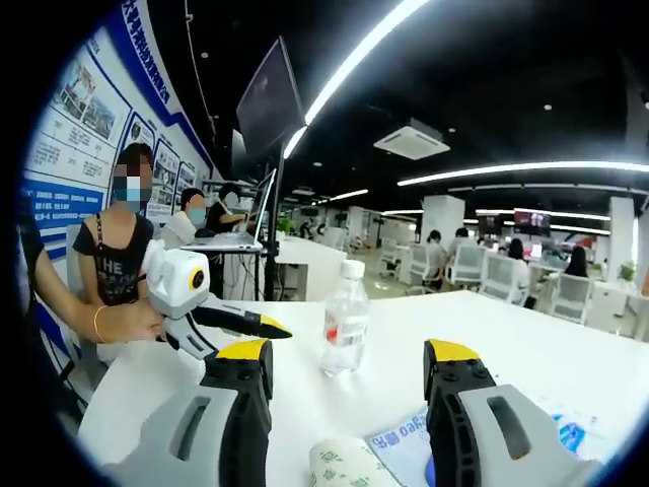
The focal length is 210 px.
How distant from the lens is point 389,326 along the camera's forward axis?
50.2cm

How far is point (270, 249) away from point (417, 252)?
3.208 meters

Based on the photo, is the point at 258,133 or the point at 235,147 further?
the point at 235,147

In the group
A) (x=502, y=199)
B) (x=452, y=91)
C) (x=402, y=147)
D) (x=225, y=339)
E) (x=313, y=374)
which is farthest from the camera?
(x=502, y=199)

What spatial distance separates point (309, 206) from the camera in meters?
5.347

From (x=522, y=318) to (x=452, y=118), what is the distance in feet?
10.075

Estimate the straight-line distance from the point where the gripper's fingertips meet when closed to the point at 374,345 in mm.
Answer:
309

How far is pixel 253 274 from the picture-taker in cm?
167.4

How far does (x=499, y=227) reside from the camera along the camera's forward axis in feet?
9.417

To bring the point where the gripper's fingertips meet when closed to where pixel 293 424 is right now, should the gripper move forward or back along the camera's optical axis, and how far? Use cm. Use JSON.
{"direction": "forward", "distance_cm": 4.9}

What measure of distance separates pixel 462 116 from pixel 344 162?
10.293 ft

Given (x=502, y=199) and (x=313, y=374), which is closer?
(x=313, y=374)

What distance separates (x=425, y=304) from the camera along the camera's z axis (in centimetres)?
69.5

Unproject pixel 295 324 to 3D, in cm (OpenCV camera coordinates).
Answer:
(-11.5, 17.5, 45.8)

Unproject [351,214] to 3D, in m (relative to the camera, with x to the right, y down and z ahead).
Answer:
(0.129, -0.811, 5.366)

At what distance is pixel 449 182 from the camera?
190.71 inches

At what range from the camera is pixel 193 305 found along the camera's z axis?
198 mm

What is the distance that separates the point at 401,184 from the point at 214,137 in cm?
457.0

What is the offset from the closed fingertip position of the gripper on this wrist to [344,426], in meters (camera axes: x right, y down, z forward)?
(-0.014, 0.151, 0.057)

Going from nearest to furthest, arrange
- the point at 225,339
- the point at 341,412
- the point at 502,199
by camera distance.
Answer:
the point at 341,412
the point at 225,339
the point at 502,199

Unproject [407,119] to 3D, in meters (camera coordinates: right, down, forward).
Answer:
(0.940, -1.976, 2.821)

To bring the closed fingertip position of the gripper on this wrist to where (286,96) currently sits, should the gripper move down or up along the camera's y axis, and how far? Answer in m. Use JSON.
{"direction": "up", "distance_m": 0.512}

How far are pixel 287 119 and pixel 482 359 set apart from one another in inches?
31.72

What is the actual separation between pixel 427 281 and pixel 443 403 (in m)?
3.758

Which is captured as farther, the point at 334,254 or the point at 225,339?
the point at 334,254

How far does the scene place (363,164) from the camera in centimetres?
495.4

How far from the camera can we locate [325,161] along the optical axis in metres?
4.987
